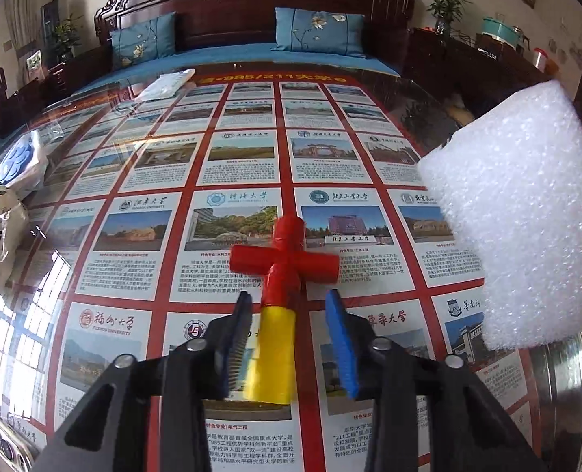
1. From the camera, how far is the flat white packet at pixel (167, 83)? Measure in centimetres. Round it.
35
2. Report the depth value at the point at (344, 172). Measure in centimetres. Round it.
22
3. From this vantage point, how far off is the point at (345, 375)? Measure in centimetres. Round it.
7
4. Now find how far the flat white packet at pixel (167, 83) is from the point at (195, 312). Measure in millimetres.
429
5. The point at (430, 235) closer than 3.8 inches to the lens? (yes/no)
No
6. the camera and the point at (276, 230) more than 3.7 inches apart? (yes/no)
Yes
